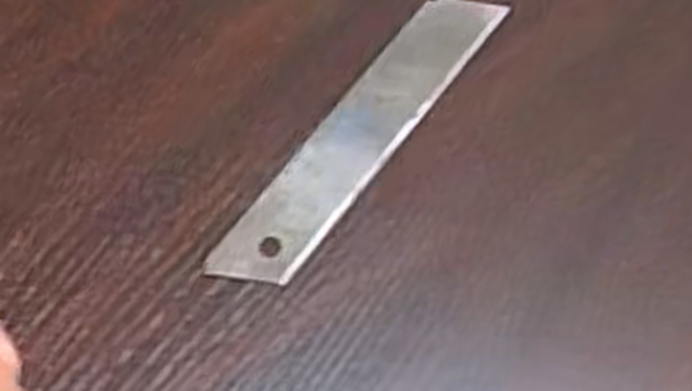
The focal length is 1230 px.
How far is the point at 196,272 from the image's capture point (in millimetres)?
281

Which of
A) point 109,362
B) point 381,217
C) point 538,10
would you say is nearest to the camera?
point 109,362

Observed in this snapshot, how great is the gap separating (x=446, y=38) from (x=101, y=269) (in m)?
0.108

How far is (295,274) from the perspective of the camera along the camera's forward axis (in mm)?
285

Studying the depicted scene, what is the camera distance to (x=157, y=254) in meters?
0.281

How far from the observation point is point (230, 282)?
28.1 centimetres

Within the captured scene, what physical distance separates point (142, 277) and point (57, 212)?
0.094 ft

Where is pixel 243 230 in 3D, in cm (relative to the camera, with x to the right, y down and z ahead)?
(-2.4, 0.8, 28.6)

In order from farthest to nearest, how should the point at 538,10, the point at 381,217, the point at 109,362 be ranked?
the point at 538,10 > the point at 381,217 > the point at 109,362

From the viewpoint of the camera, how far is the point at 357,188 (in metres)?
0.296

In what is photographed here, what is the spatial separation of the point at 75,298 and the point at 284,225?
0.051 meters

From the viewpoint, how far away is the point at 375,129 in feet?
0.997

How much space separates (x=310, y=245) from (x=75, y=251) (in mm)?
54

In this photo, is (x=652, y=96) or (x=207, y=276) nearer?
(x=207, y=276)

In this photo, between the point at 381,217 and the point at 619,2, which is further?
the point at 619,2

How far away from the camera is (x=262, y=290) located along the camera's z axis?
28.2 cm

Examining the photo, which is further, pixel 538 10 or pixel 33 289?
pixel 538 10

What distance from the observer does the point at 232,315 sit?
27.8cm

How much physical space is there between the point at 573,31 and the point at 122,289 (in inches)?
5.40

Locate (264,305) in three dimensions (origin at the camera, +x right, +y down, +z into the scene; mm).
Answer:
(-19, 25, 281)

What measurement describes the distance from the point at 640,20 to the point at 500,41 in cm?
3.8

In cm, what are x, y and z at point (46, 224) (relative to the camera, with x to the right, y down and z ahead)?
(-7.0, 0.7, 28.5)

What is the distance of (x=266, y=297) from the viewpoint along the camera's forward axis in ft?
0.924
